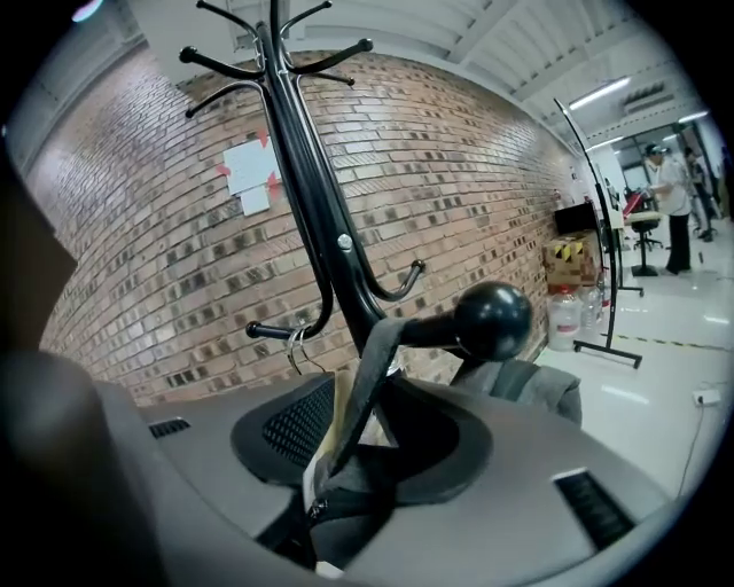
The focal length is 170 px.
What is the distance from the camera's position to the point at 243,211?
0.460 m

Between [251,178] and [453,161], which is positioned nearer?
[251,178]

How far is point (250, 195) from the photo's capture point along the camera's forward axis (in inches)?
18.16

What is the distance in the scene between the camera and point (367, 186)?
567mm

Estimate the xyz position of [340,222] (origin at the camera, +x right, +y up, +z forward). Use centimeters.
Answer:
(-2.2, 5.8, 13.9)

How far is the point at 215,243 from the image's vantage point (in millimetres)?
441

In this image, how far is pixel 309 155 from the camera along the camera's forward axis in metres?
0.130

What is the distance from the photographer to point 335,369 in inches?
22.13

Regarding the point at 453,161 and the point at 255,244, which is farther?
the point at 453,161

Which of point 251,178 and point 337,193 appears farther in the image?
point 251,178

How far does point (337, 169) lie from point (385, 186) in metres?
0.186

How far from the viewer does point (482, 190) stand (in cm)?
72.8

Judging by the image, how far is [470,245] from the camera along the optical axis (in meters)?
0.706

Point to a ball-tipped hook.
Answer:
(493, 320)

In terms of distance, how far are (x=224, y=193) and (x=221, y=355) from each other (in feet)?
1.791

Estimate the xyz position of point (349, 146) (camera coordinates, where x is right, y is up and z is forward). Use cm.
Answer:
(-6.6, 55.4, 54.1)

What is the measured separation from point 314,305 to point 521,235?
122.7 cm

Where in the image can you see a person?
(668, 201)

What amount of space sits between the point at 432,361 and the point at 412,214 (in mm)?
602
